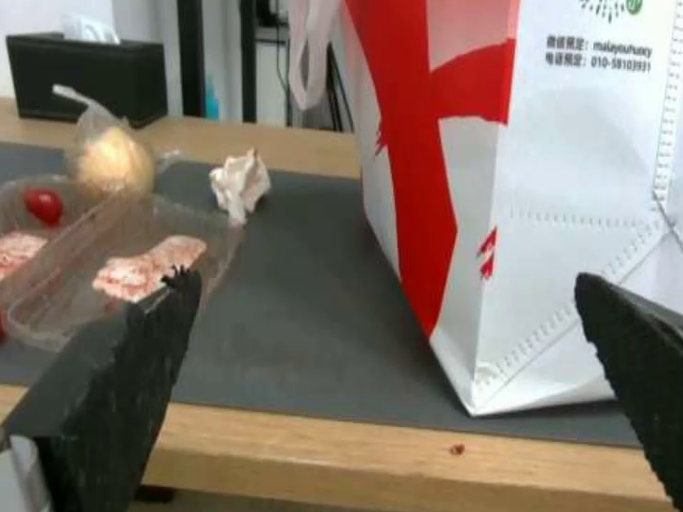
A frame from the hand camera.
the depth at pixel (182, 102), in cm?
102.2 cm
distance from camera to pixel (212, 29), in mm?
1296 mm
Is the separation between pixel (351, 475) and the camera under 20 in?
yes
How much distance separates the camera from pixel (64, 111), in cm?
76.5 cm
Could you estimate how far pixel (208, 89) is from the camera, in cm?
111.4 cm
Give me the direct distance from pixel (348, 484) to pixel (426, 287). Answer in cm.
10.8 cm
